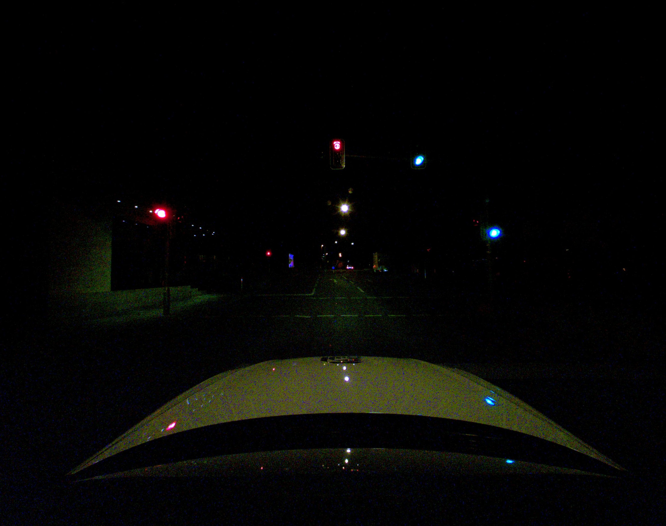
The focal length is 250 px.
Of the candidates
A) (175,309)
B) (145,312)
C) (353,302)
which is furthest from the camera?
(353,302)

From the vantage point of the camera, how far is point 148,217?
8.68 metres

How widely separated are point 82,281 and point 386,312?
8.35 meters

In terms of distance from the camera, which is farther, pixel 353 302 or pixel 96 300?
pixel 353 302

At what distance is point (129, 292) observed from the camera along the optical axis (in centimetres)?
796

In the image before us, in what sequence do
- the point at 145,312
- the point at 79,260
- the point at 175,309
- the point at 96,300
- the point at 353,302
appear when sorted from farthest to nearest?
the point at 353,302 > the point at 175,309 > the point at 145,312 > the point at 96,300 > the point at 79,260

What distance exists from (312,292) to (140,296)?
24.4 ft

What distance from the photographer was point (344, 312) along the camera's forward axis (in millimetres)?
7853

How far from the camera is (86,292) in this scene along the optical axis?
6626 mm

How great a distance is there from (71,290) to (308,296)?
7.83 m

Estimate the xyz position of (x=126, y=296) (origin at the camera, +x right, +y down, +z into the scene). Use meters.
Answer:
(-6.66, 1.09, 7.84)

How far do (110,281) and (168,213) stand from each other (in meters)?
2.51

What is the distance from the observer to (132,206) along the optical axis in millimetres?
7169

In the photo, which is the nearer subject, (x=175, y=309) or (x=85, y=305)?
(x=85, y=305)

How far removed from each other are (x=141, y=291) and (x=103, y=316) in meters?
1.53

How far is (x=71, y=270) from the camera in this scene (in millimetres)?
6289

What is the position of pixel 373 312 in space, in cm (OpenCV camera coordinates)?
(114, 157, 780)

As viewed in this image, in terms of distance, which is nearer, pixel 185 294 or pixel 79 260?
pixel 79 260

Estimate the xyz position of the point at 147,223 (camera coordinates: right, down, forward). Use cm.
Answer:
(-668, -130, 873)

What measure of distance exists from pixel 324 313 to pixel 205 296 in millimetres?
6774

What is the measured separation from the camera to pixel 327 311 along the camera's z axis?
807cm

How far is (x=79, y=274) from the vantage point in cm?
646

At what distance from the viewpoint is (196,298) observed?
35.9ft
